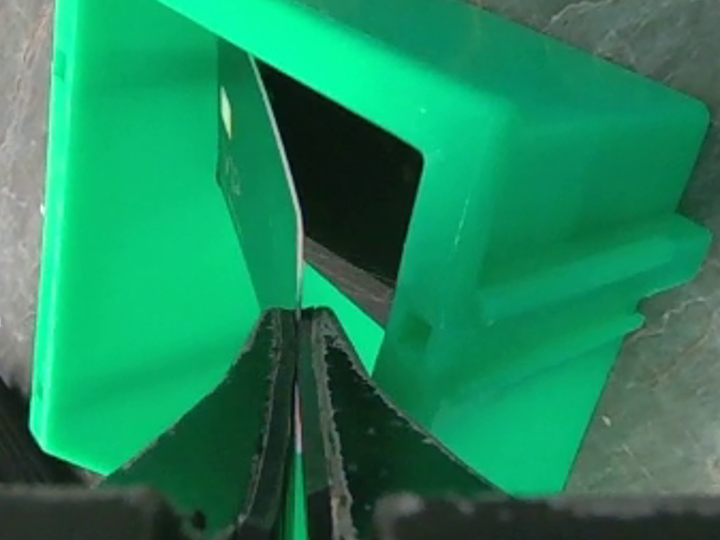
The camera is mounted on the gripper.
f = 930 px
**Which one is closer up, pixel column 449, row 56 or pixel column 667, row 199?
A. pixel column 449, row 56
B. pixel column 667, row 199**
A

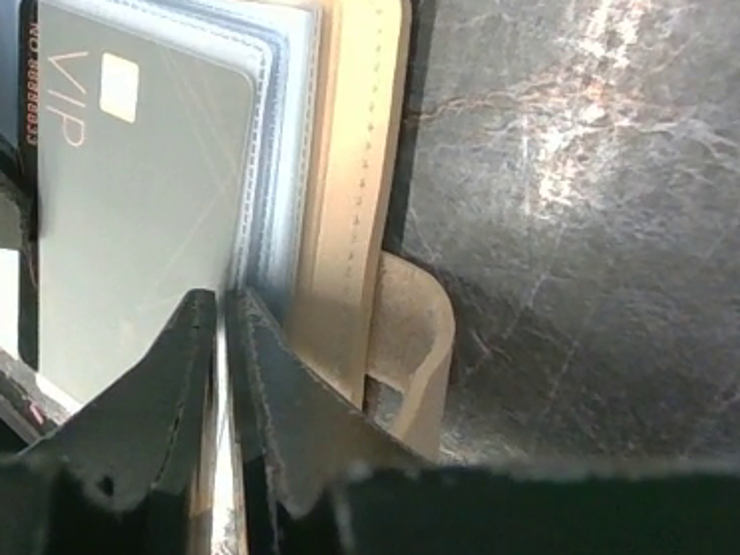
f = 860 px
**Which one is closer up, pixel column 438, row 343 or pixel column 703, row 261?
A. pixel column 703, row 261
B. pixel column 438, row 343**
A

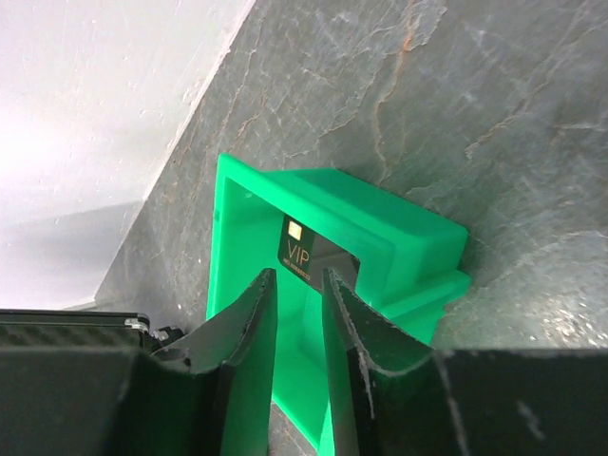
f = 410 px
**Which one is closer up, pixel column 130, row 37 or pixel column 544, row 336?
A. pixel column 544, row 336
B. pixel column 130, row 37**
A

